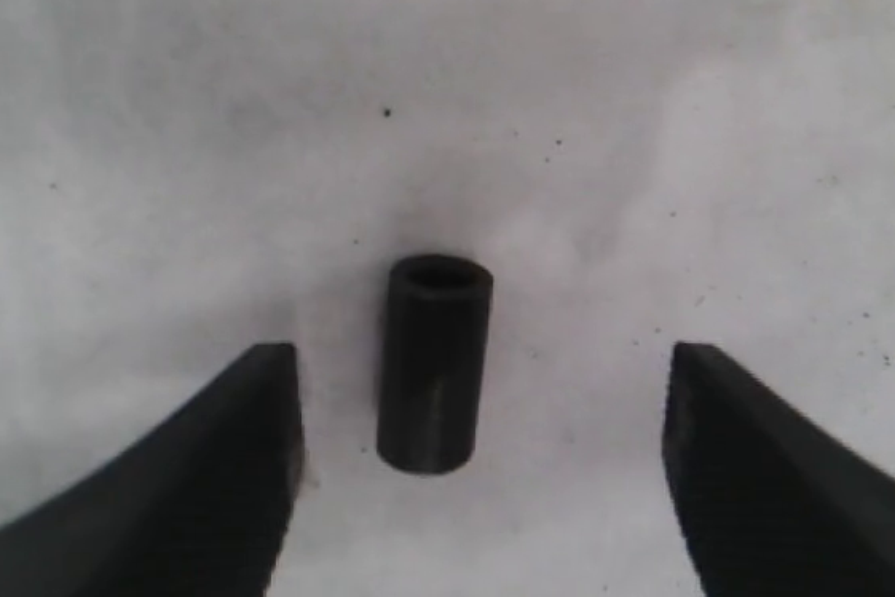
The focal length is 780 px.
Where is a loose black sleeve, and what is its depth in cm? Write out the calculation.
Position in the image: (436, 366)
Edges: (418, 473), (443, 254)
Size in the image = sqrt((443 - 418)**2 + (473 - 254)**2) = 220 px
Actual size ~ 3.7 cm
Distance from the camera = focal length * actual size / size in the image = 780 * 3.7 / 220 = 13.1 cm
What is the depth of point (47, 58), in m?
0.108
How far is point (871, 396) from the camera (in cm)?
20.3
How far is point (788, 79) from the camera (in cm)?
16.0
